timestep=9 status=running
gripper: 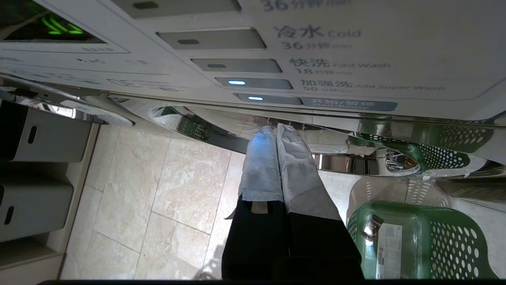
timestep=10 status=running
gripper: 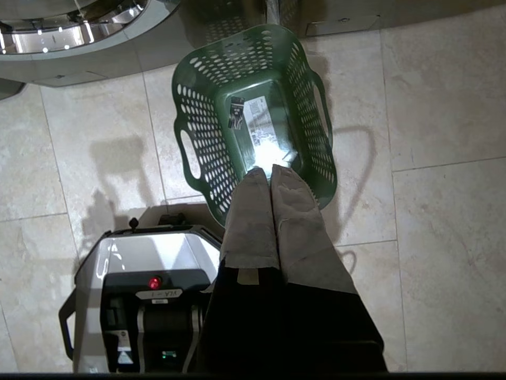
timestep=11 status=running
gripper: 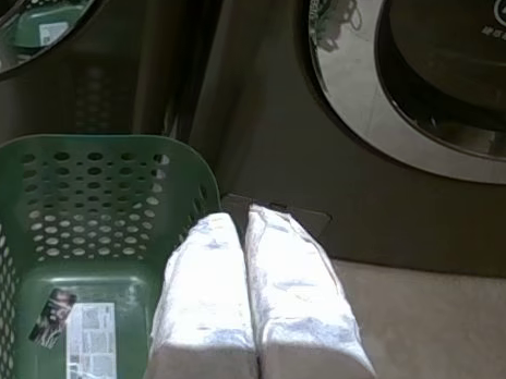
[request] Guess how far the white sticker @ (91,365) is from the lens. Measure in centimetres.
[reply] 99 cm
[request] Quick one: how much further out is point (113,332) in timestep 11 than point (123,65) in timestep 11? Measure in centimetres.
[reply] 21 cm
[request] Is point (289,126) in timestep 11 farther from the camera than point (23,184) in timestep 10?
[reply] no
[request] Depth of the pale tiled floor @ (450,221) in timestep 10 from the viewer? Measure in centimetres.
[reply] 98 cm
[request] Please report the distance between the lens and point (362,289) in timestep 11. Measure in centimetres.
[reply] 115 cm
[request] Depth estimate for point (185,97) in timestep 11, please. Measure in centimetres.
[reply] 88 cm
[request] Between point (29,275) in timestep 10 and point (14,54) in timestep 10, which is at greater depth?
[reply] point (29,275) in timestep 10
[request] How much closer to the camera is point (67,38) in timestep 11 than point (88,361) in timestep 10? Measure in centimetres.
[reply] 13 cm
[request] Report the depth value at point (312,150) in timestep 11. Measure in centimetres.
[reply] 89 cm
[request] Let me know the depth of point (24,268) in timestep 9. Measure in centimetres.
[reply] 121 cm
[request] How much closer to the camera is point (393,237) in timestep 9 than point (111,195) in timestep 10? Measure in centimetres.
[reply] 21 cm
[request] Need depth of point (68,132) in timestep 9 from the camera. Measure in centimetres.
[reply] 127 cm
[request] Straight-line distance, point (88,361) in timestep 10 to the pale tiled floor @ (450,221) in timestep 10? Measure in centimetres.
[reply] 107 cm
